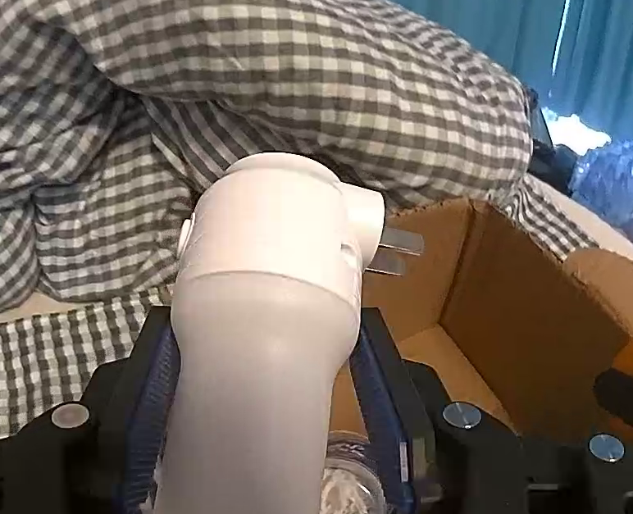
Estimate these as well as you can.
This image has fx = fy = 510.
closest to lens, point (484,41) or point (233,50): Point (233,50).
depth of point (492,43): 189.9 centimetres.
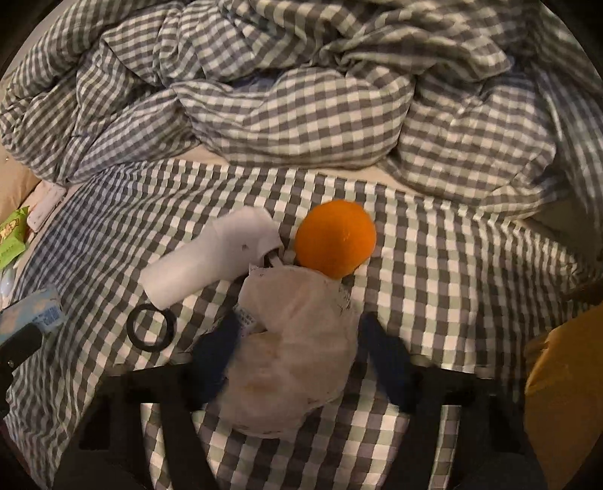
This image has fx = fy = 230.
closest to lens, point (324,392) or point (430,117): Point (324,392).
depth of point (334,438): 10.1 centimetres.
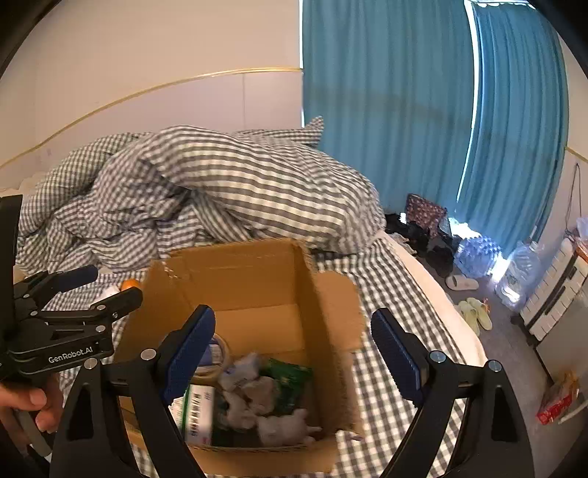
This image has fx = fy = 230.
closest to lens, point (315,211) or point (143,360): Point (143,360).
depth of point (326,166): 42.2 centimetres.
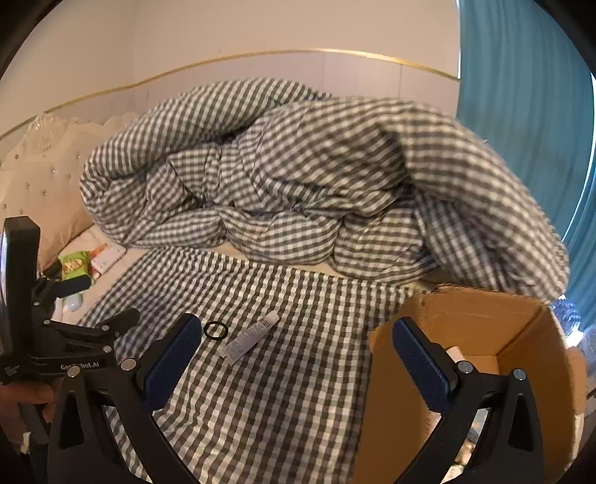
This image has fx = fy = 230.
closest to lens, point (396,138) or point (150,187): Point (396,138).
depth of point (109,250): 47.9 centimetres.
